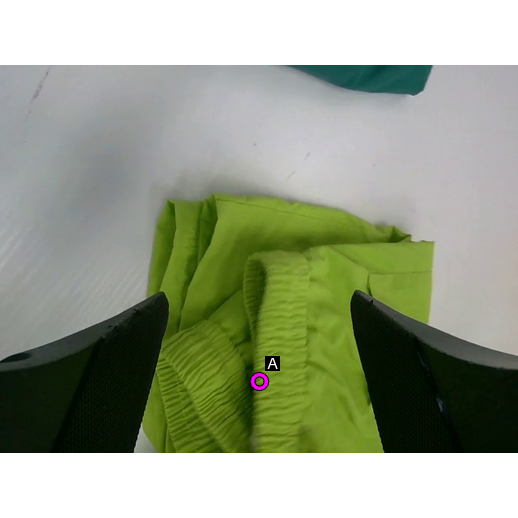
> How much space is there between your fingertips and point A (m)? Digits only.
0.077
